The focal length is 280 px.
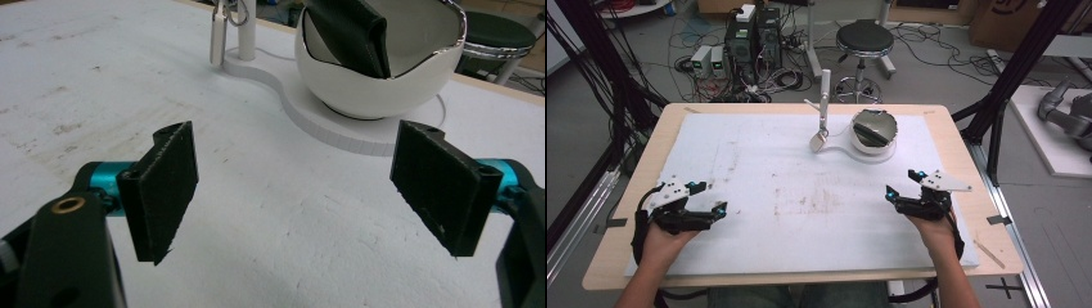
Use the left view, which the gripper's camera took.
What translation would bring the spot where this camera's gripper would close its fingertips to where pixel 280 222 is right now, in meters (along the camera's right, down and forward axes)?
(-0.003, 0.040, 0.074)

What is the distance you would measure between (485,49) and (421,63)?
2.966ft

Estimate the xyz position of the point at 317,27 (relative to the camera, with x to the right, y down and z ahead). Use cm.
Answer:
(3.7, -10.1, 22.4)

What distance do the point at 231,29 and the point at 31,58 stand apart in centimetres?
25.8

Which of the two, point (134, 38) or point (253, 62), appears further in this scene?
point (134, 38)

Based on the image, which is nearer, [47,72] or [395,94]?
[395,94]

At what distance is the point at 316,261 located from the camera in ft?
0.55

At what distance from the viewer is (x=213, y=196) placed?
0.20 m

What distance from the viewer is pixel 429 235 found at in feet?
0.61

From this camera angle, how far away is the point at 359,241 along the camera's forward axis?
0.18m

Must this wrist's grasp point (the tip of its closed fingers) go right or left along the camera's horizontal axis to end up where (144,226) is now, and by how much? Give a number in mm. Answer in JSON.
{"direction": "left", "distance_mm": 43}

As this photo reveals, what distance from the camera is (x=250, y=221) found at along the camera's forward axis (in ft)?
0.61

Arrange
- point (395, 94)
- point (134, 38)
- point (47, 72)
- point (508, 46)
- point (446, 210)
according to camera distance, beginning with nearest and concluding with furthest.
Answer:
point (446, 210)
point (395, 94)
point (47, 72)
point (134, 38)
point (508, 46)

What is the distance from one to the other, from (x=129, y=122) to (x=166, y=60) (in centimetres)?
12.7

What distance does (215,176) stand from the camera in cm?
21.4

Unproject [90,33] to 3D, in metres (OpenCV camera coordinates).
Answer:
(-0.260, -0.174, 0.397)

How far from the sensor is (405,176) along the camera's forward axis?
107mm

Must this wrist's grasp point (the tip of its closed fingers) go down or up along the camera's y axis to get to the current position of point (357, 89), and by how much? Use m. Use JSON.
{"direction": "up", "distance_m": 0.056}

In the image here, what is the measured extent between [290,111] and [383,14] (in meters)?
0.12

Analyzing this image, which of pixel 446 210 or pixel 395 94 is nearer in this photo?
pixel 446 210

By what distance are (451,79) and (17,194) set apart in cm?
45.3

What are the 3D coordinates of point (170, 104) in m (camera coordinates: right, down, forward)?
(-0.101, -0.049, 0.277)

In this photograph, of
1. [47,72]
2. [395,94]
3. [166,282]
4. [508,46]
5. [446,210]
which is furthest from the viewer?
[508,46]

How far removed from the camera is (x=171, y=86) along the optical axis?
0.30 m

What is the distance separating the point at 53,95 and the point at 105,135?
97 millimetres

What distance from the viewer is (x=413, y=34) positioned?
10.20 inches

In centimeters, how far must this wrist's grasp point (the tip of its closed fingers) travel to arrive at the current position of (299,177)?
10.7
